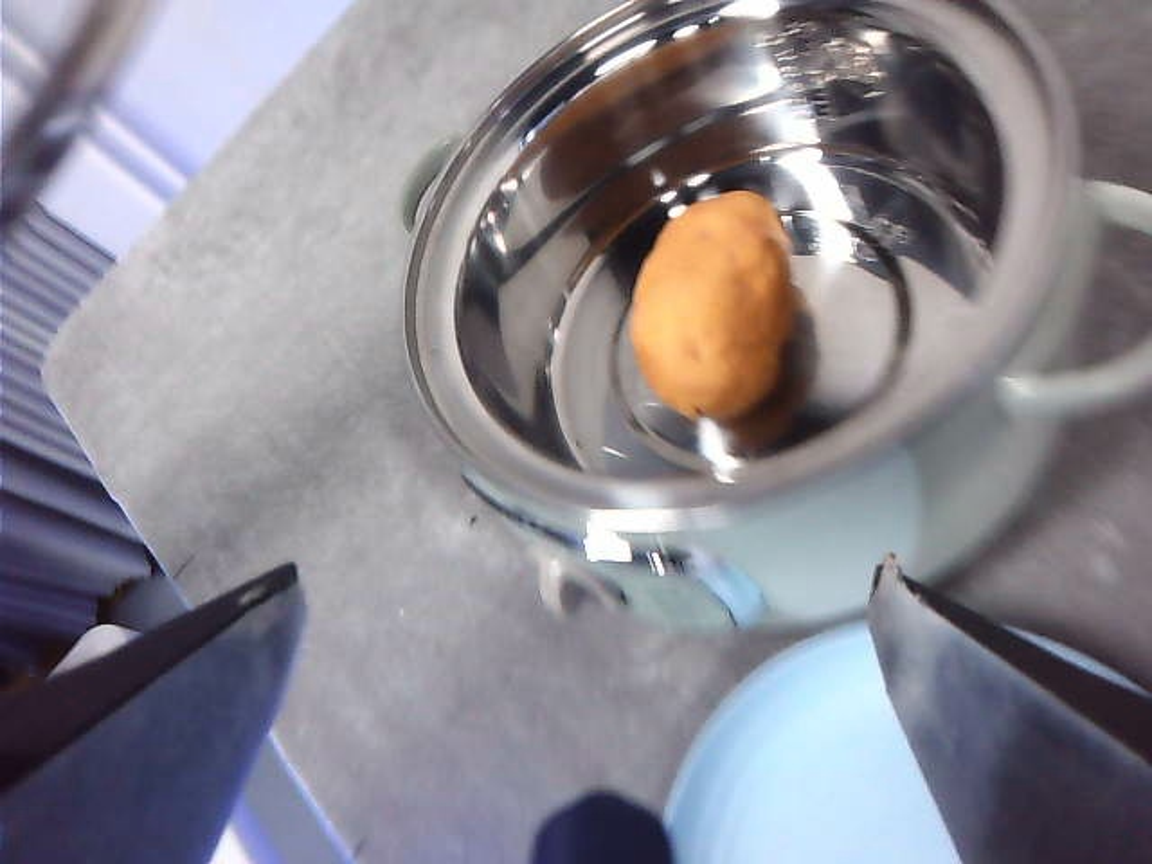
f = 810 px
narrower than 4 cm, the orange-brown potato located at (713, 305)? no
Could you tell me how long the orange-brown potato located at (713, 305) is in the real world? around 9.0 cm
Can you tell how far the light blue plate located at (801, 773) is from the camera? around 31.2 cm
